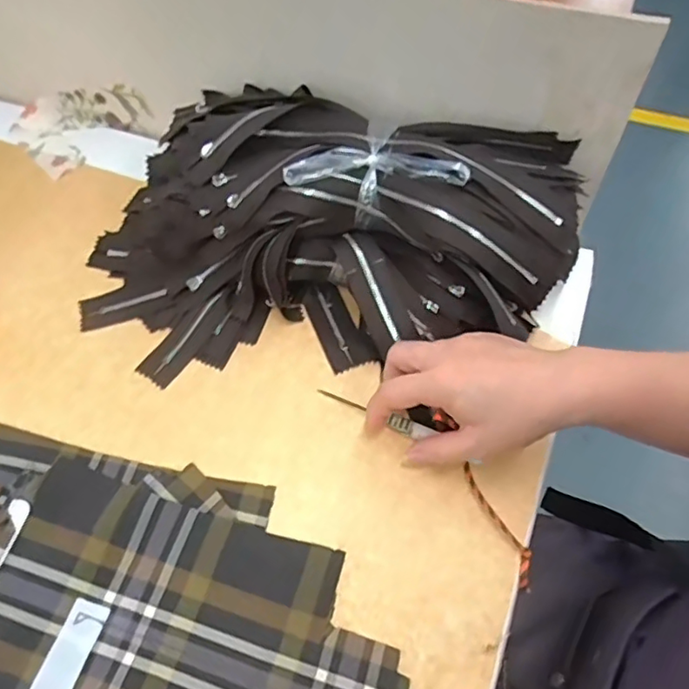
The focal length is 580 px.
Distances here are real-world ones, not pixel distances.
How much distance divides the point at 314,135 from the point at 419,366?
0.614 ft

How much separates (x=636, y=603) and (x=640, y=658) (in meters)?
0.053

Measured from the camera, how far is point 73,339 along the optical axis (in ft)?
1.543

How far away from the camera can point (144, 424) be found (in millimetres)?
430

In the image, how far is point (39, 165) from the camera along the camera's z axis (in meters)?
0.575

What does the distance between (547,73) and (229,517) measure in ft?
1.215

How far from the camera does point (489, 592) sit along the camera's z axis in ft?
1.172

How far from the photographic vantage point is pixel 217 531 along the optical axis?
387mm

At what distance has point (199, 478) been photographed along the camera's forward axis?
15.94 inches

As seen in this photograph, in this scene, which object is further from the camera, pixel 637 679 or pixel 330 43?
pixel 330 43

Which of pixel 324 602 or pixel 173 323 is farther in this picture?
pixel 173 323

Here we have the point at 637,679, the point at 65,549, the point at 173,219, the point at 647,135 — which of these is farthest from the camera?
the point at 647,135

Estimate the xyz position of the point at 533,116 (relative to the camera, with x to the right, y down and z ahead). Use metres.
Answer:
(0.139, -0.168, 0.424)

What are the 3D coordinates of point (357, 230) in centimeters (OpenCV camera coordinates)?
(1.0, -8.7, 44.1)

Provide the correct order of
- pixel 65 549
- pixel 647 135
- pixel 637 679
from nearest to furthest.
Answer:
pixel 637 679, pixel 65 549, pixel 647 135

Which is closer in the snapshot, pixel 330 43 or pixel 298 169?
pixel 298 169

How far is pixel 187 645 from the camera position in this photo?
1.147ft

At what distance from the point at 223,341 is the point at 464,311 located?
190mm

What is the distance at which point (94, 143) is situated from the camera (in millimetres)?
586

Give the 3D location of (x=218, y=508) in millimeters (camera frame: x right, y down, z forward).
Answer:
(-86, 112, 395)

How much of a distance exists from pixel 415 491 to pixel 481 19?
31.9 cm

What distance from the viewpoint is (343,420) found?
42.3 cm

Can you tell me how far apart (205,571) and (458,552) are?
0.164m
